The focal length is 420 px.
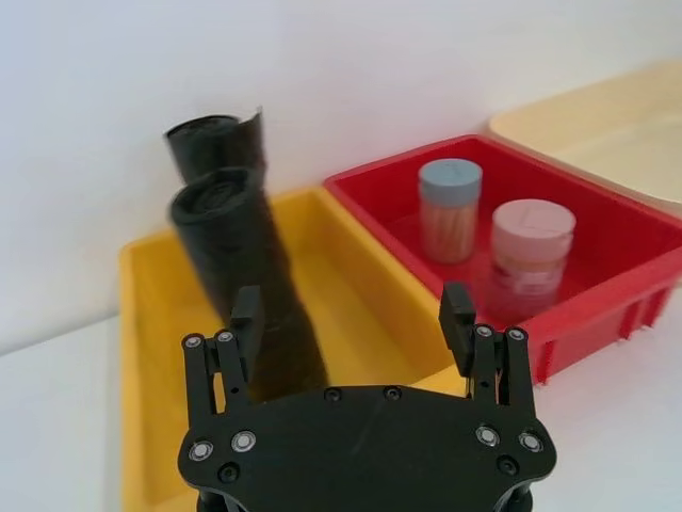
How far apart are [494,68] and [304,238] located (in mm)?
263

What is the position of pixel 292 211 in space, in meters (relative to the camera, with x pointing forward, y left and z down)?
(0.386, 0.045, -0.045)

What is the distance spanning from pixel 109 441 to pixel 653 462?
1.091 ft

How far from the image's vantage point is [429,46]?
389 mm

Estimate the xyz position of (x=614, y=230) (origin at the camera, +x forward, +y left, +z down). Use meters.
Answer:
(0.314, -0.206, -0.023)

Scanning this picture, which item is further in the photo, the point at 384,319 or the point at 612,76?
the point at 612,76

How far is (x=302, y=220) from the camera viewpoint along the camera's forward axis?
393mm

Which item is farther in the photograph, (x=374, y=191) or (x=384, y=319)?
(x=374, y=191)

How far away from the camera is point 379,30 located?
0.364 meters

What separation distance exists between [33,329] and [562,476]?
0.426 m

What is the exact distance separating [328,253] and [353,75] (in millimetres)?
162

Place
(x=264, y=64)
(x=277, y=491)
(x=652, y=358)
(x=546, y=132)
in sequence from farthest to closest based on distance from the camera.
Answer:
1. (x=546, y=132)
2. (x=264, y=64)
3. (x=652, y=358)
4. (x=277, y=491)

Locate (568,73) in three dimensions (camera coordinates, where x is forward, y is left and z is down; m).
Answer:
(0.471, -0.257, -0.212)

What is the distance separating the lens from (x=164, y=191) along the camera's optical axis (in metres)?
0.359

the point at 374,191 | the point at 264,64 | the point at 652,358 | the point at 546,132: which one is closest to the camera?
the point at 652,358

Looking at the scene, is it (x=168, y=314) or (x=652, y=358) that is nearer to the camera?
(x=652, y=358)

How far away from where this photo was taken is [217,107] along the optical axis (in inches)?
13.50

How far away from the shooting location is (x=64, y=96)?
29.8cm

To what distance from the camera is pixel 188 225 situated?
6.70 inches

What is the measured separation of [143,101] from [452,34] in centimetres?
28.1

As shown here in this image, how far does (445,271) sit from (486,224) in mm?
85

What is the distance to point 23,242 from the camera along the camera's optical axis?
33.5 centimetres

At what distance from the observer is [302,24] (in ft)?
1.105
